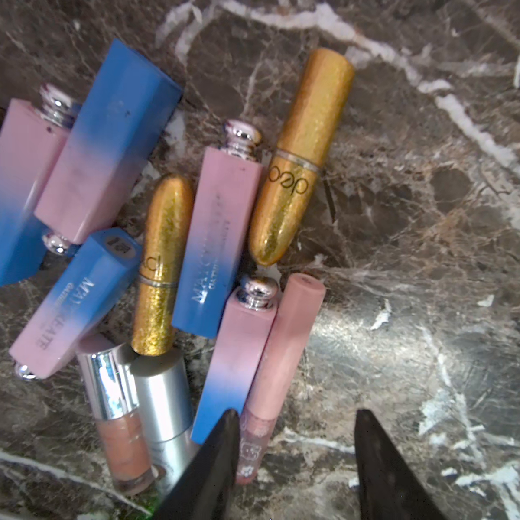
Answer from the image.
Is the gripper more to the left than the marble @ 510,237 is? Yes.
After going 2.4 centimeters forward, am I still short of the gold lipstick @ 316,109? Yes.
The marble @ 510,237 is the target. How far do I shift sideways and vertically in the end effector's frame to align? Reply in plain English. The sideways and vertical offset from the gripper's axis to the marble @ 510,237 is 8.9 centimeters right and 4.1 centimeters up.
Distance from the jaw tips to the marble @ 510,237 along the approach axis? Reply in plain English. Projected onto the approach axis, the distance from the fingertips to the marble @ 510,237 comes to 5.1 centimeters.
